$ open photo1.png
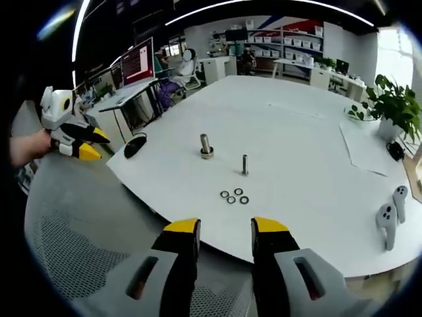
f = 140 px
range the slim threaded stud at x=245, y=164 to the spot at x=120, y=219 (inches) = 14
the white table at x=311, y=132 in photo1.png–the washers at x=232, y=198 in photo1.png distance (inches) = 14
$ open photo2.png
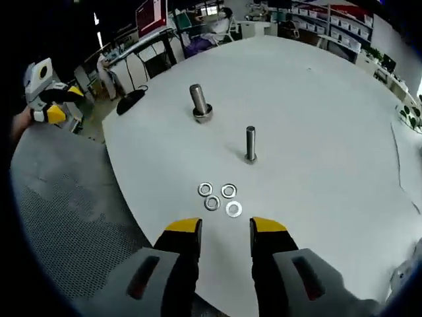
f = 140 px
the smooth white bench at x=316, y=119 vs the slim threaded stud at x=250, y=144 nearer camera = slim threaded stud
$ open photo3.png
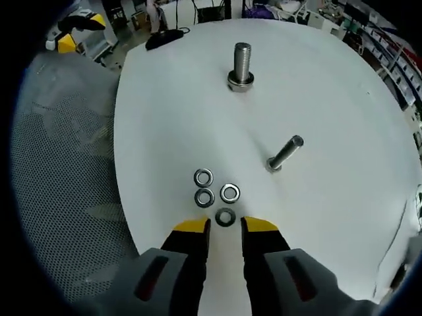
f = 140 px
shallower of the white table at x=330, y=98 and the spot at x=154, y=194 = spot at x=154, y=194
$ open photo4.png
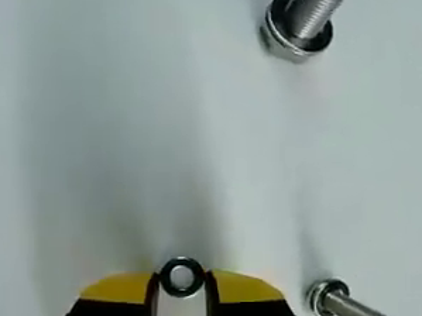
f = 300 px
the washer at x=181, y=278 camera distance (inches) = 5
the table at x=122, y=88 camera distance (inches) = 5
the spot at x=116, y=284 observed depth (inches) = 4
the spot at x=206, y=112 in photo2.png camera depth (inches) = 9
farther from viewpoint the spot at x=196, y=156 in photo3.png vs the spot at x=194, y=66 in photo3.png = spot at x=194, y=66 in photo3.png
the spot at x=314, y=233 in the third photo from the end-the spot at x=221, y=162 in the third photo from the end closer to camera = spot at x=314, y=233 in the third photo from the end
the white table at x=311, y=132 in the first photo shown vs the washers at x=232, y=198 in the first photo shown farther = white table
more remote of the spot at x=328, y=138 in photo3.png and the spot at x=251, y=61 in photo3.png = spot at x=251, y=61 in photo3.png
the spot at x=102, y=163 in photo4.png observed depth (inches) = 5
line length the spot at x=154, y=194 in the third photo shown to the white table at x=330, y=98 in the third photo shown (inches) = 12
